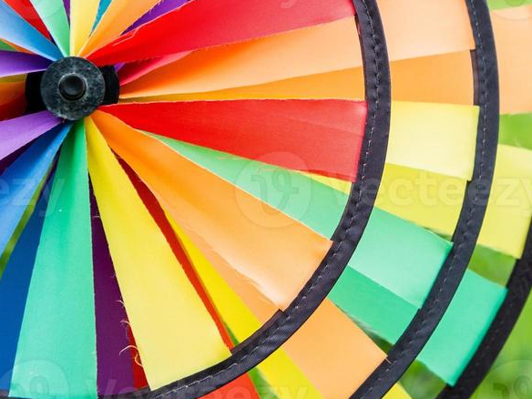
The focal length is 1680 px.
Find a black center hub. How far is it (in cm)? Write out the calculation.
Position in the image: (74, 87)
Endpoints: (28, 93), (117, 84)
Apparent size = sqrt((117 - 28)^2 + (93 - 84)^2) = 89 px
True size: about 5.8 cm
Depth = focal length * true size / apparent size = 1680 * 5.8 / 89 = 109.5 cm
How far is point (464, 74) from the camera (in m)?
1.123
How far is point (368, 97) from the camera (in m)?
1.081
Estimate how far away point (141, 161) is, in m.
1.091
